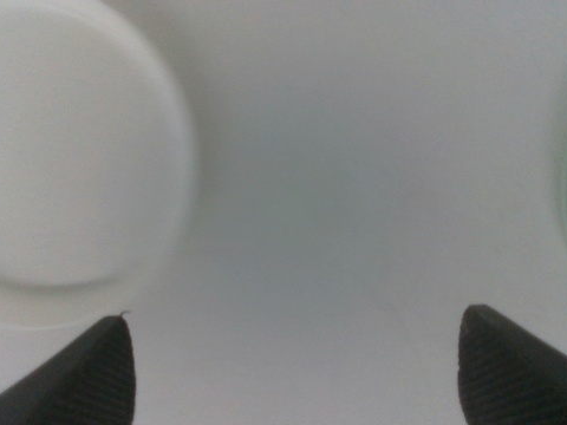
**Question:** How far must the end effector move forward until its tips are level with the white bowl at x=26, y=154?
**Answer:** 0.185 metres

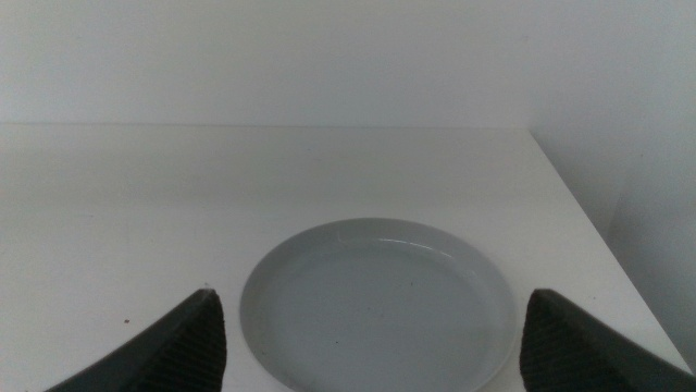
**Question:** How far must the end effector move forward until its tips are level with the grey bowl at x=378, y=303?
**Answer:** 0.206 metres

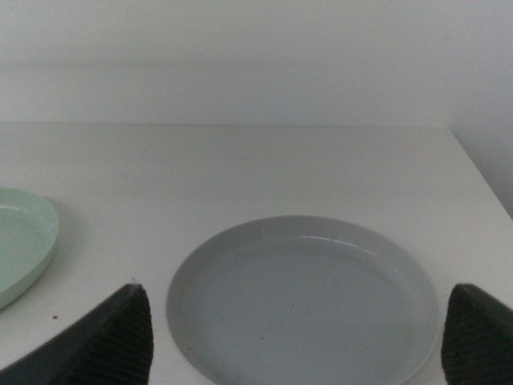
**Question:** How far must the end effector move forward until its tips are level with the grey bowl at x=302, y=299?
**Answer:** 0.205 metres

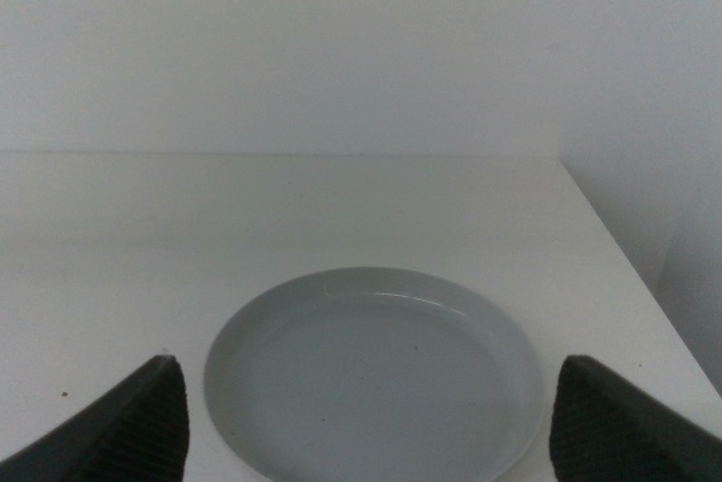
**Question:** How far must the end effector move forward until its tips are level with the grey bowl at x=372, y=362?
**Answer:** 0.214 metres

